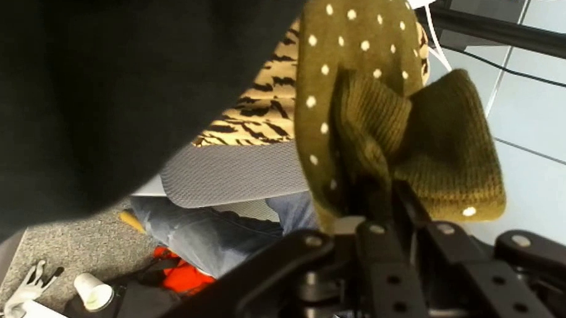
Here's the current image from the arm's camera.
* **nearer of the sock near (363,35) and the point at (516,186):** The sock near (363,35).
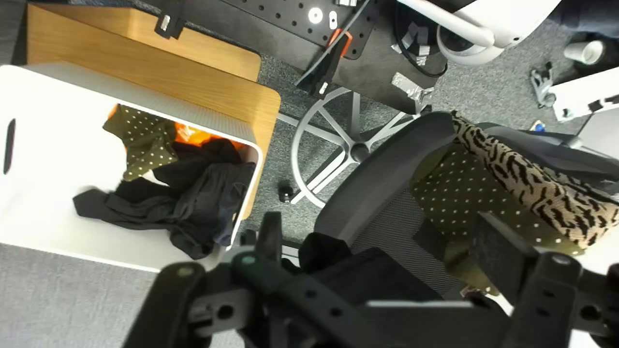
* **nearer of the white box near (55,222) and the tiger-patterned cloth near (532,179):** The tiger-patterned cloth.
